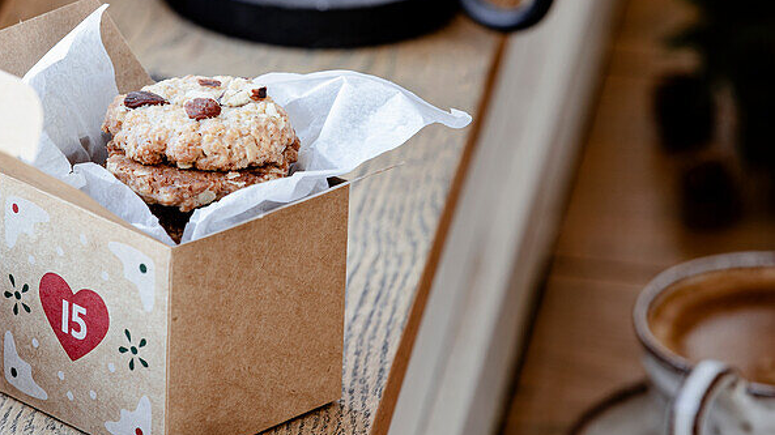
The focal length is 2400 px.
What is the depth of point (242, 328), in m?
0.634
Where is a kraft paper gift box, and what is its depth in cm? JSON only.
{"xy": [123, 282], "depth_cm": 62.1}
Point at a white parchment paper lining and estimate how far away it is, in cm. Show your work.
Position in the image: (309, 105)
Opposite edges: (46, 126), (469, 122)
Apparent span = √((469 - 46)² + (126 - 122)²) = 423 px
Real span ≈ 11.6 cm
Distance = focal length · real span / apparent span = 2400 · 11.6 / 423 = 65.8 cm
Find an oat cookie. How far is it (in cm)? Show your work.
Position in the image: (201, 124)
Opposite edges: (106, 119), (293, 129)
Apparent span = √((293 - 106)² + (129 - 119)²) = 187 px
Real span ≈ 5.0 cm
Distance = focal length · real span / apparent span = 2400 · 5.0 / 187 = 64.2 cm
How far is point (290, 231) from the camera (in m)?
0.632
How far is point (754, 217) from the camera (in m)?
1.186
